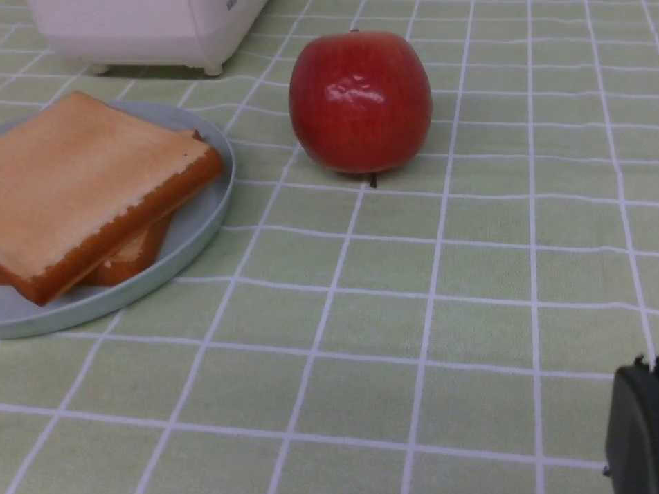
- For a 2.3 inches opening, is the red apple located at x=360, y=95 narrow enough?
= No.
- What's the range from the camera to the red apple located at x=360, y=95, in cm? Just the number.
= 31.5
